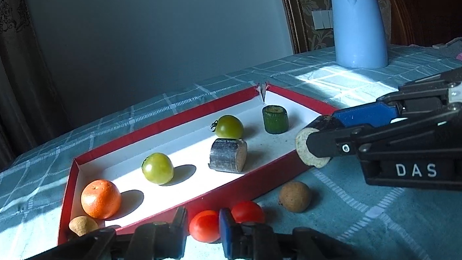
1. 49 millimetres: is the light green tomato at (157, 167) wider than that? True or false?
false
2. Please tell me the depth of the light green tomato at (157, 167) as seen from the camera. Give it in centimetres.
around 25.4 centimetres
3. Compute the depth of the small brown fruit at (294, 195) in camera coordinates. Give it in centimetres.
around 18.2 centimetres
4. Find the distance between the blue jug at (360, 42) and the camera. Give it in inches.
around 17.7 inches
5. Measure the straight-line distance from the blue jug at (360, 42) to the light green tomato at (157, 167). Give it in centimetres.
around 54.0 centimetres
